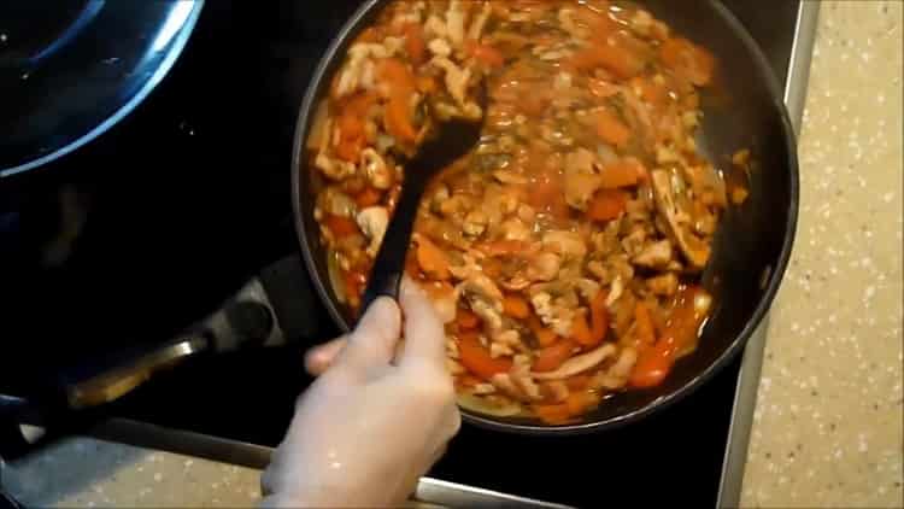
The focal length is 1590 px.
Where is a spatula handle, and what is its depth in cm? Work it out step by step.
Position in the image: (393, 249)
Edge pixels: (362, 315), (416, 182)
Size in pixels = sqrt((416 - 362)**2 + (315 - 182)**2) = 144 px
Real size ~ 7.6 cm
Distance from the camera = focal length * real size / size in pixels = 1590 * 7.6 / 144 = 83.9 cm
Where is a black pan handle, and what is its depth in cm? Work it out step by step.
Position in the image: (215, 334)
Edge pixels: (43, 399), (311, 291)
Size in pixels = sqrt((311 - 43)**2 + (399 - 291)**2) = 289 px
Real size ~ 16.8 cm
Distance from the camera = focal length * real size / size in pixels = 1590 * 16.8 / 289 = 92.4 cm
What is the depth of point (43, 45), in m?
0.828
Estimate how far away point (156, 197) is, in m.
0.960
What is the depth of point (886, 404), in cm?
96.1
